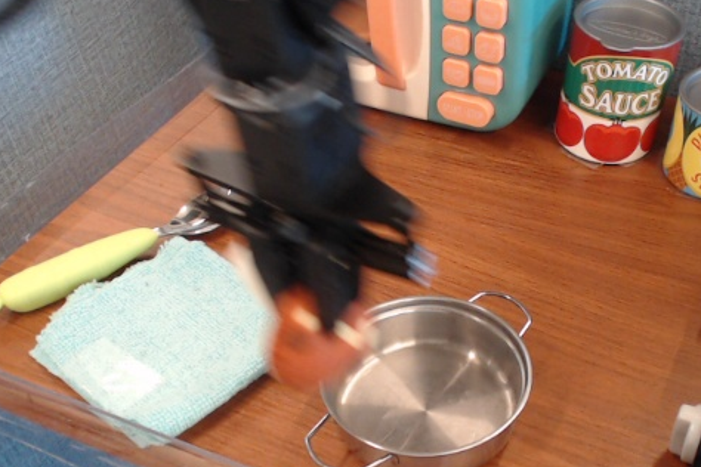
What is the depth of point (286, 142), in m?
0.311
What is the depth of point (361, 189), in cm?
33.3
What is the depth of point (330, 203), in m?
0.328
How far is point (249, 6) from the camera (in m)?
0.280
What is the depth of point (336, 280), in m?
0.345
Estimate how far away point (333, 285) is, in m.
0.346
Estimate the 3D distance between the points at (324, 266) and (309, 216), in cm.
2.5
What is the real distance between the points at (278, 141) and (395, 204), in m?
0.047
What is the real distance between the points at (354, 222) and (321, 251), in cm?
1.8
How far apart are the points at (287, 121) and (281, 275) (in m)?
0.083
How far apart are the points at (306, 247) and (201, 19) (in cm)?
8.8
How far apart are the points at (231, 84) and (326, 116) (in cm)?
3.6
